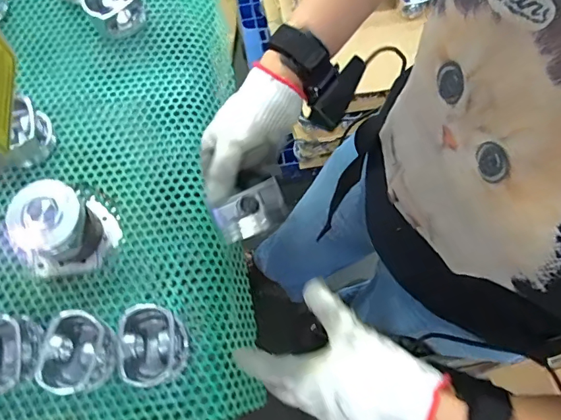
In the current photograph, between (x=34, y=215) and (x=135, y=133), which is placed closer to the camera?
(x=34, y=215)

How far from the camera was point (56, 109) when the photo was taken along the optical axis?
1.814 ft

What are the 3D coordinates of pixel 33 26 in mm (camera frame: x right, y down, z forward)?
(-351, -261, 600)

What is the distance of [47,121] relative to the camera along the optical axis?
1.744 feet

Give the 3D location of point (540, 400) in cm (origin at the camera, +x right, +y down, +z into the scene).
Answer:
(18.6, 13.8, 32.9)

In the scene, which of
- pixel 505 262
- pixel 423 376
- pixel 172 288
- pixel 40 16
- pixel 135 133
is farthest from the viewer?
pixel 40 16

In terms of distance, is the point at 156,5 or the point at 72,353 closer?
the point at 72,353

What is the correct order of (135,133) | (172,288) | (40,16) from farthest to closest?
1. (40,16)
2. (135,133)
3. (172,288)

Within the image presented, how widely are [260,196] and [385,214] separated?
11.7cm

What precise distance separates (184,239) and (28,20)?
0.41 metres

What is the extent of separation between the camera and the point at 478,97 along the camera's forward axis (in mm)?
217

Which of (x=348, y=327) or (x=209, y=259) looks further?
(x=209, y=259)

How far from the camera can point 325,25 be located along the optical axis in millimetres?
380

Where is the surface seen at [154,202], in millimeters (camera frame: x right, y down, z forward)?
(-151, -9, 516)

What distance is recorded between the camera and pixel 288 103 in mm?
395

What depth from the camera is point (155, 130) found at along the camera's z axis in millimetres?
549

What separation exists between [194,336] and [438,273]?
0.26 metres

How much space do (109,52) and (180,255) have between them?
312 mm

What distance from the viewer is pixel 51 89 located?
56.6 cm

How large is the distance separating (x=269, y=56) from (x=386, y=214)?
17.7 cm

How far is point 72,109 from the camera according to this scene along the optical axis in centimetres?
55.7

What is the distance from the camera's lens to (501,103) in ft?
0.68

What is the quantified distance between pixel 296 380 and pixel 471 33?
27.6 cm
